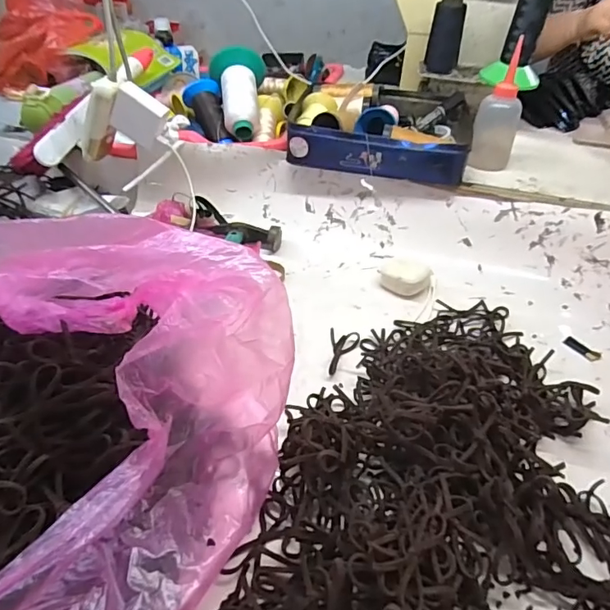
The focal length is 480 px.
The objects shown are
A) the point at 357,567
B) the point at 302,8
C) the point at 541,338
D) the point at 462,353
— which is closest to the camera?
the point at 357,567

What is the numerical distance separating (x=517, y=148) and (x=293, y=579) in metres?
0.68

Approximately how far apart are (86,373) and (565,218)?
615 mm

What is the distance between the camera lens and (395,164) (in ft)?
2.16

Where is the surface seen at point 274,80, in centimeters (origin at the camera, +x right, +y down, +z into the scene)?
(-5.9, -42.8, 92.2)

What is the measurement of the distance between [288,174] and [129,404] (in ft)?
1.59

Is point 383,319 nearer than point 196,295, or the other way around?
point 196,295

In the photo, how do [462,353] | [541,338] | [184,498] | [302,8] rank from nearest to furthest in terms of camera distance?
[184,498] < [462,353] < [541,338] < [302,8]

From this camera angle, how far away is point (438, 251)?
2.254 feet

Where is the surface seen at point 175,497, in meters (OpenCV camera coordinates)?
(-0.098, 0.145, 0.364)

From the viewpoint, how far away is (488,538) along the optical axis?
1.220 feet

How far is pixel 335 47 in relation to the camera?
75.32 inches

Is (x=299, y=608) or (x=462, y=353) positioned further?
(x=462, y=353)

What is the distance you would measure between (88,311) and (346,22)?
1.84 m

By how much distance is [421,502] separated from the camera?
370 millimetres

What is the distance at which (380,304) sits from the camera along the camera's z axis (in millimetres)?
618

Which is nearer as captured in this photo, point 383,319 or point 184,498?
point 184,498

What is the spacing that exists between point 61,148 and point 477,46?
682 millimetres

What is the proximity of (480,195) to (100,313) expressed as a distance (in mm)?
515

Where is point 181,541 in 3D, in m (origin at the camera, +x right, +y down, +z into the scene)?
(-0.086, 0.164, 0.335)

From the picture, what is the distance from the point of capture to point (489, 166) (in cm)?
70.9

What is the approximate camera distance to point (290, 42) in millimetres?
1937

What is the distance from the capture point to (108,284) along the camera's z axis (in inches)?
13.32
